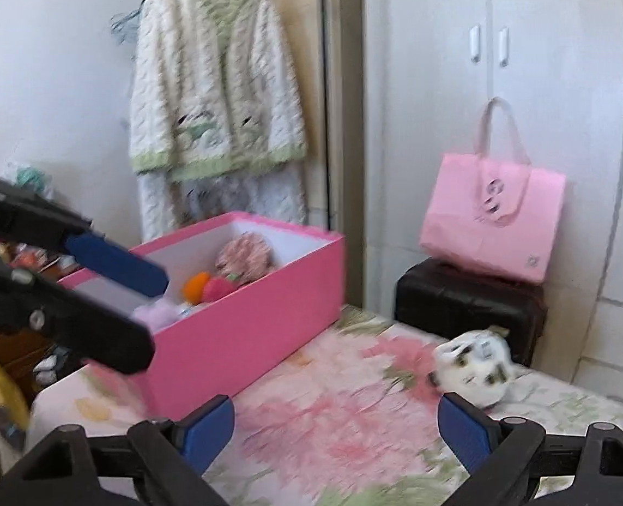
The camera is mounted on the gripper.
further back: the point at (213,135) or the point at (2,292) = point at (213,135)
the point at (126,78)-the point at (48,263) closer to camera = point at (48,263)
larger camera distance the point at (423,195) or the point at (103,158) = point at (103,158)
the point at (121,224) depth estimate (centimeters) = 159.5
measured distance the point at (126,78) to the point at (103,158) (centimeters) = 34.3
